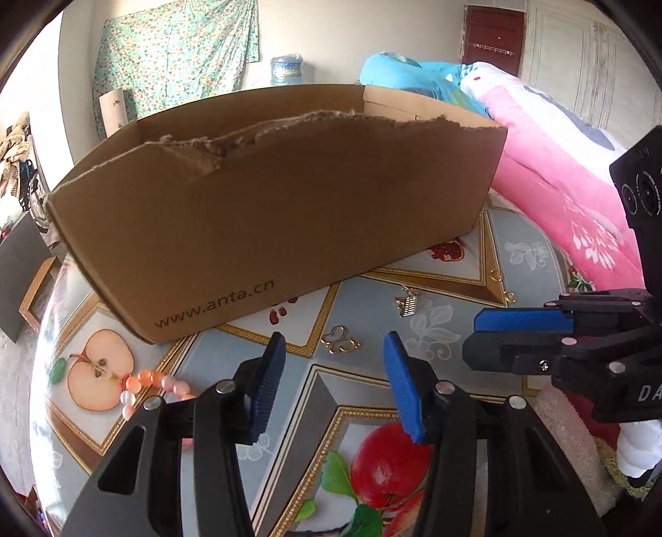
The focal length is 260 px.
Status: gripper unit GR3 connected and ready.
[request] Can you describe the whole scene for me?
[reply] A brown cardboard box sits on a table with a glossy fruit-print cover, along with a beaded loop and a few small metal pieces. Black gripper fingers with blue pads reach in from the bottom and right. Behind the table are pink and blue bedding, a patterned cloth hung on the wall and a large water bottle.
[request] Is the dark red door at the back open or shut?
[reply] It looks shut.
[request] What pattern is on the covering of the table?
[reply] It has pictures of fruit in gold-coloured frames on a grey background with white floral designs.
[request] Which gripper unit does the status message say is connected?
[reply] GR3
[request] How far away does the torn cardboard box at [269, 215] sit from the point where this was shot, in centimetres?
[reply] about 10.9 cm
